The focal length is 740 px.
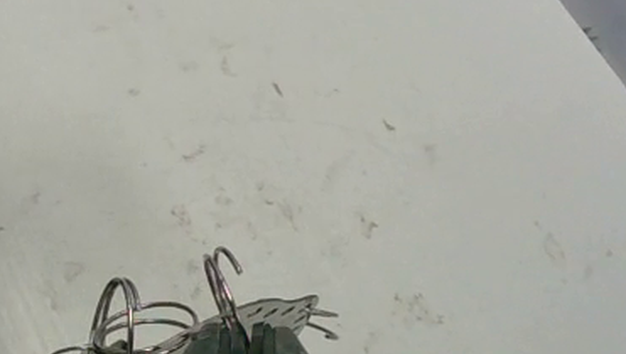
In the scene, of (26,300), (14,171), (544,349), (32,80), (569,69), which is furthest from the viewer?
(569,69)

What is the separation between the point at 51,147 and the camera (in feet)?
1.505

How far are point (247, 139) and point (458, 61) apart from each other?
0.749 ft

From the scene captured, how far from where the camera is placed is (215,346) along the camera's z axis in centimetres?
12.0

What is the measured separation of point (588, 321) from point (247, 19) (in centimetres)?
34.8

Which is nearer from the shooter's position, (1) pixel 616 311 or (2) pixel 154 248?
(2) pixel 154 248

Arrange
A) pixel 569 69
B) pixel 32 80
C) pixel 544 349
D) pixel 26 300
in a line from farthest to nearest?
pixel 569 69 → pixel 544 349 → pixel 32 80 → pixel 26 300

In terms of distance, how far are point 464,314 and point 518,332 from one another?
44mm

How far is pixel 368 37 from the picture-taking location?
2.058ft

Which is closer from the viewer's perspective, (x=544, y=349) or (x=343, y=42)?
(x=544, y=349)

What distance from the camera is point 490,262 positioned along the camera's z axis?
55.2 cm

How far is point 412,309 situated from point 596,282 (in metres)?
0.173

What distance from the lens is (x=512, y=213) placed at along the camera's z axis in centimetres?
58.5

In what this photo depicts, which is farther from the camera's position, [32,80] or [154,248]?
[32,80]

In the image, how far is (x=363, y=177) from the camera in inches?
21.49

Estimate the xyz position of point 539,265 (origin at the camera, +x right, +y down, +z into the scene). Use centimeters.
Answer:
(17.1, 6.8, 56.8)

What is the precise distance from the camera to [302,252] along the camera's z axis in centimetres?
49.2

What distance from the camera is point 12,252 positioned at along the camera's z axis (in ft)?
1.355

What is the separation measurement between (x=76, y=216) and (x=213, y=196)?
0.092 m

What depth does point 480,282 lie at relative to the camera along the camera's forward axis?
538 millimetres

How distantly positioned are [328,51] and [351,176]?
116 millimetres

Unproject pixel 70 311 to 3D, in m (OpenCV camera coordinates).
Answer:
(-0.140, 0.077, 0.408)

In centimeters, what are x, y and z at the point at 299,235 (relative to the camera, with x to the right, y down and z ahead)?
(-1.0, 4.0, 49.7)
